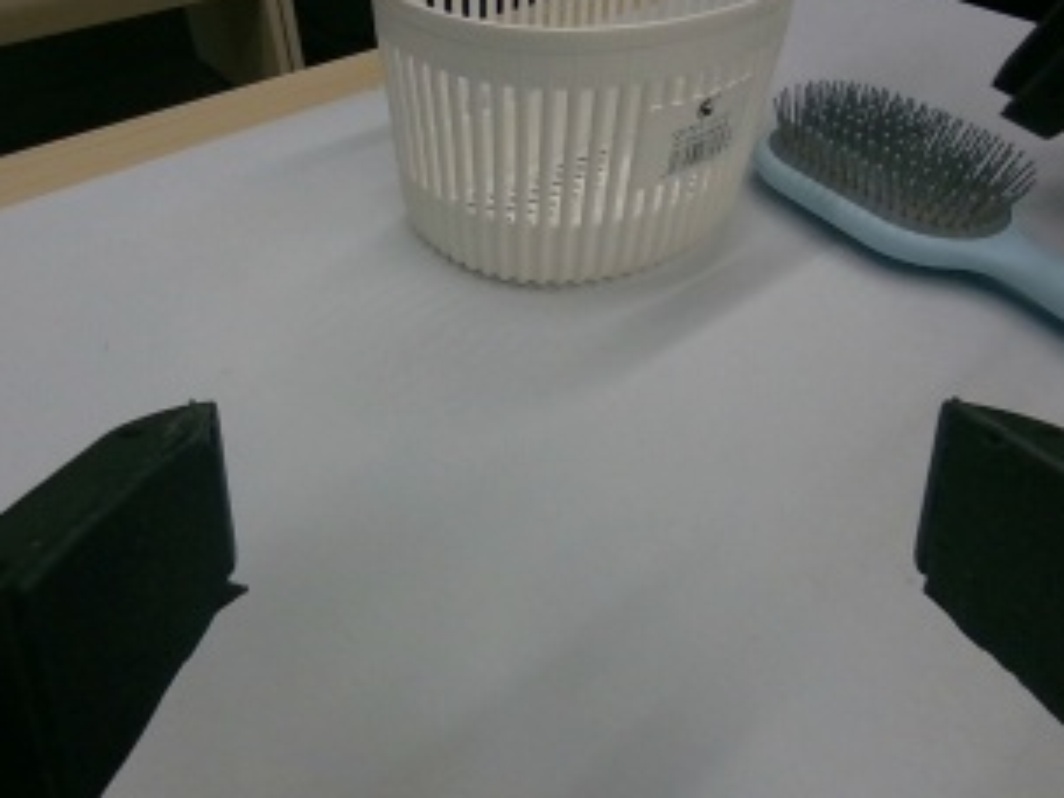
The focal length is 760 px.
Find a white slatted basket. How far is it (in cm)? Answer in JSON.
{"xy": [579, 71], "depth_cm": 25.2}
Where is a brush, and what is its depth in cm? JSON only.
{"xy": [876, 159], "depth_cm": 33.4}
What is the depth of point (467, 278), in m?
0.313
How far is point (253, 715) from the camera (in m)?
0.183
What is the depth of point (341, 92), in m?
0.453
